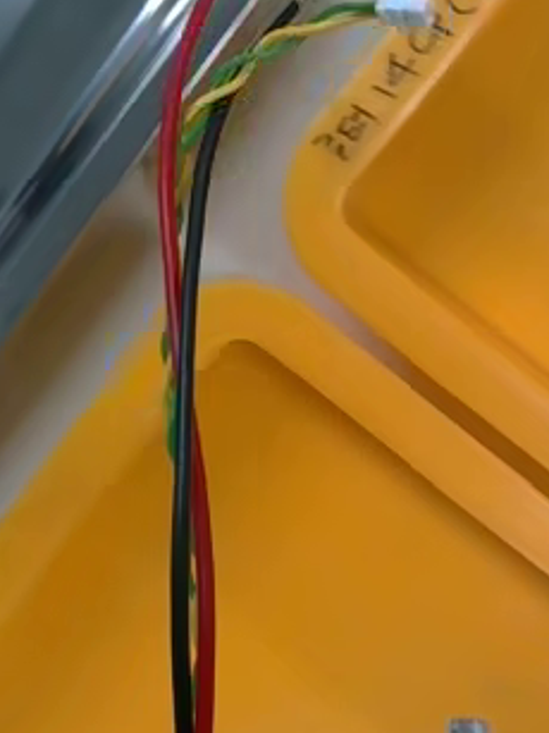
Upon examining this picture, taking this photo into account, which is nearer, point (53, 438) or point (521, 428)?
point (521, 428)

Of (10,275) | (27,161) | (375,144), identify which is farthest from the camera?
(27,161)

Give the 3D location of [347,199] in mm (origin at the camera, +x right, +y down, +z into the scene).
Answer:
(17, -40, 224)

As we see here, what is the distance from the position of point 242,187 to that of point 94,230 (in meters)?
0.048

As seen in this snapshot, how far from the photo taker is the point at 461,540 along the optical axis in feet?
1.004

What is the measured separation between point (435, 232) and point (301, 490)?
90 millimetres

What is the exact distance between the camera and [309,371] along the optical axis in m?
0.229

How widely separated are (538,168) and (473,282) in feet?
0.126

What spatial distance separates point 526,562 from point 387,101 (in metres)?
0.162

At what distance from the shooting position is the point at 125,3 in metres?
0.276

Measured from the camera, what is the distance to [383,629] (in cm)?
31.1

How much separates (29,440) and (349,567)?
0.364ft

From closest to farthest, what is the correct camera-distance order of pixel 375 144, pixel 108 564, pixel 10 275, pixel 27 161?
1. pixel 375 144
2. pixel 10 275
3. pixel 27 161
4. pixel 108 564

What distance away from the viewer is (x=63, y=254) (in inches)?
10.39

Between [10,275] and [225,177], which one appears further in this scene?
[225,177]

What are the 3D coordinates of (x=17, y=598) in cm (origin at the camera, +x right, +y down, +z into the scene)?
(-6.7, 6.1, 24.5)

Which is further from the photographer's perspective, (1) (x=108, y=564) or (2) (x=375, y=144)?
(1) (x=108, y=564)

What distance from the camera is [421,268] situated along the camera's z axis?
0.288 meters

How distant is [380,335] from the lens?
0.228 metres

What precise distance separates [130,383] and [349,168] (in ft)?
0.243

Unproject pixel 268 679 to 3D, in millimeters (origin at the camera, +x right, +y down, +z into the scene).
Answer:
(-2, 103, 315)

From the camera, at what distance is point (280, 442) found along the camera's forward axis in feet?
0.985

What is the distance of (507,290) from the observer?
291 millimetres
